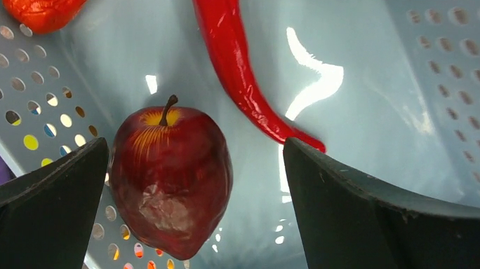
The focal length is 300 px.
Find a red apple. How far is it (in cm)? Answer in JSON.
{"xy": [170, 163], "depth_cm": 14.8}
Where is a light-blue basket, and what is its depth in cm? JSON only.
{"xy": [368, 28], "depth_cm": 17.8}
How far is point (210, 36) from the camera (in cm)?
16.6
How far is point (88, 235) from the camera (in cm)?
12.3
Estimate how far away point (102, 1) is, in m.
0.192
